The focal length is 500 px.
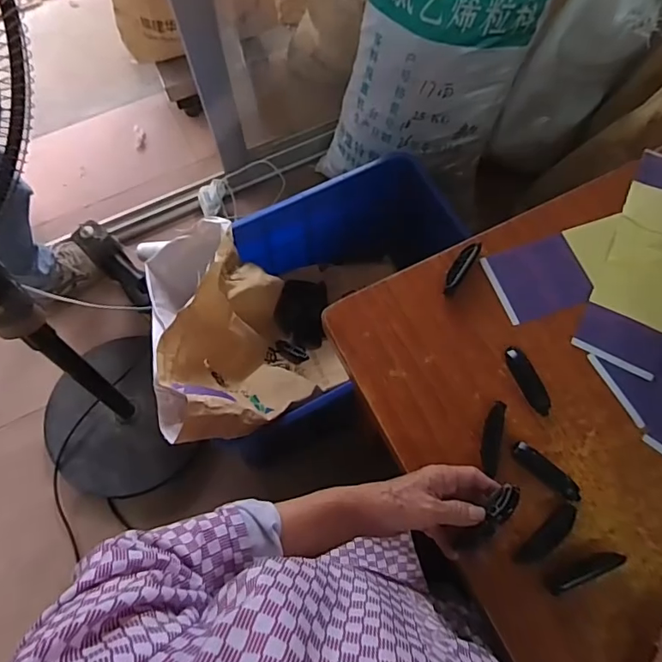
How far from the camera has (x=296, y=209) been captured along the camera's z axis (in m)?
1.038

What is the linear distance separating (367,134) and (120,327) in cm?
74.3

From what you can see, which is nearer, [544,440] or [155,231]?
[544,440]

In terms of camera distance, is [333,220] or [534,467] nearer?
[534,467]

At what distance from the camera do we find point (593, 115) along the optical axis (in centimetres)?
117.6

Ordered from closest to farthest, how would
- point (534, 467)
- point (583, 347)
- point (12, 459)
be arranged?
point (534, 467)
point (583, 347)
point (12, 459)

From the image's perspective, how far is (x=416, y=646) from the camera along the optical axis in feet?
1.016

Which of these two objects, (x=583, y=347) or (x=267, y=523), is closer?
(x=267, y=523)

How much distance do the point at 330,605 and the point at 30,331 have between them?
628 millimetres

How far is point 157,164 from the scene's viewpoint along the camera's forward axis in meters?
1.437

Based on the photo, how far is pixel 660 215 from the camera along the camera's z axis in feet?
2.065

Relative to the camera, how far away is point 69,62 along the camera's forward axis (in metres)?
1.530

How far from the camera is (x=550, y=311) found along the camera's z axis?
23.06 inches

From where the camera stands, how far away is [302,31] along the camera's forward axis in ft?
4.626

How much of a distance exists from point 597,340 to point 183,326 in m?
0.576

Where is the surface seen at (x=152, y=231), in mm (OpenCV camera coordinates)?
(-447, -250, 1259)

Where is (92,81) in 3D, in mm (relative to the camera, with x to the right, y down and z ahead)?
(-705, -735, 1488)

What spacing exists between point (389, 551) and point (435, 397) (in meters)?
0.178

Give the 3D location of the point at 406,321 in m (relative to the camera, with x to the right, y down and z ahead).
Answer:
(0.090, -0.012, 0.596)

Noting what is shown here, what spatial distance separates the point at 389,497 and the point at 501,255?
33.2 centimetres

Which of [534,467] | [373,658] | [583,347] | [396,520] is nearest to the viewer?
[373,658]

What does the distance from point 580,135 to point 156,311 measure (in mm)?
1061

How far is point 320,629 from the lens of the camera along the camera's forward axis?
0.944 ft
